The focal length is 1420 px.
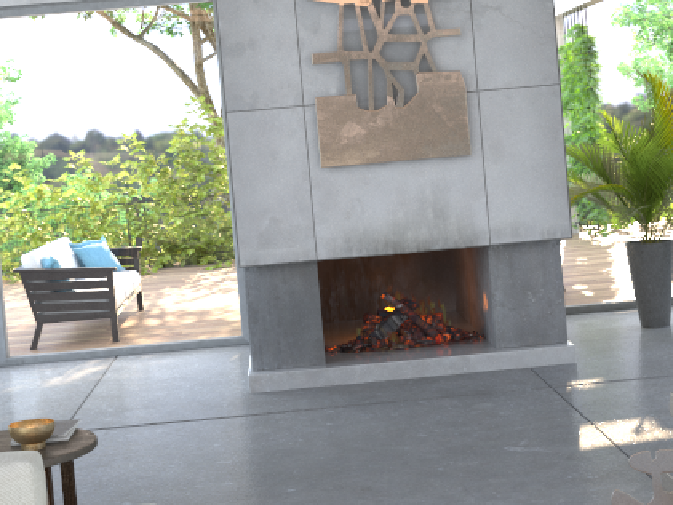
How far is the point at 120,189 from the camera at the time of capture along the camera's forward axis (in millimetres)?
10678

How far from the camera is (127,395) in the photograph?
8962 millimetres

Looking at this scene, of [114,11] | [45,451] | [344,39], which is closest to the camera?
[45,451]

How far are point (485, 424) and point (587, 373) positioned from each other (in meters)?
1.37

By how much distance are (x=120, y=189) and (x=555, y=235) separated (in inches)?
142

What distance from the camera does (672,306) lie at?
10.8m

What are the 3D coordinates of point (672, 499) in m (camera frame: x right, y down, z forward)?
(0.79, 0.58, 3.36)

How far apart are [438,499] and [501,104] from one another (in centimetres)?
339

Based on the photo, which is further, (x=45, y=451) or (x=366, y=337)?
(x=366, y=337)

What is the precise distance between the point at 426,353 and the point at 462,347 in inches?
10.7

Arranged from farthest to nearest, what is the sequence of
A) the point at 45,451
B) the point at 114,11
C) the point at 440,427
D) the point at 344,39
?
the point at 114,11, the point at 344,39, the point at 440,427, the point at 45,451

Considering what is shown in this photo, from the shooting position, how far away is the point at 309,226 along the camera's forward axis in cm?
861

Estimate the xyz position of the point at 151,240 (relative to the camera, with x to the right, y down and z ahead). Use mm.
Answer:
(-1400, -93, 10714)

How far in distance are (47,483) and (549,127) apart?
445 cm

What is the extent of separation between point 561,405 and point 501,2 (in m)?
2.54

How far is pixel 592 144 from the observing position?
1080 cm

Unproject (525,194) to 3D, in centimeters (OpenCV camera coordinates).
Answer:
(115, -36, 864)

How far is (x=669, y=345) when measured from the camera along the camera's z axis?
907 cm

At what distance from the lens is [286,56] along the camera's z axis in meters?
8.51

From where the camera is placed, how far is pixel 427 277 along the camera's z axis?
10.8 metres

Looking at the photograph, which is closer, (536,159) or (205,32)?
(536,159)

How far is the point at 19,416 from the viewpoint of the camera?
28.1 feet
